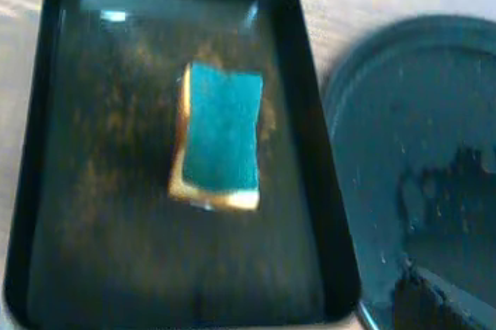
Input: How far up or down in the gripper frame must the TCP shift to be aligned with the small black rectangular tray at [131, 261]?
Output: down 11.2 centimeters
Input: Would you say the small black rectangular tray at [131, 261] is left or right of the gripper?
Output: left
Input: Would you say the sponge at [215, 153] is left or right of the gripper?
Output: right
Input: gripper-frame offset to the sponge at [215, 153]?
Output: right 1.2 centimeters, down 6.3 centimeters, forward 17.0 centimeters
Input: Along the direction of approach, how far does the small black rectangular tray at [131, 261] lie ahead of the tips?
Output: 13.1 centimeters
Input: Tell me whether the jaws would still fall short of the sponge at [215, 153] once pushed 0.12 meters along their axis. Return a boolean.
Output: true
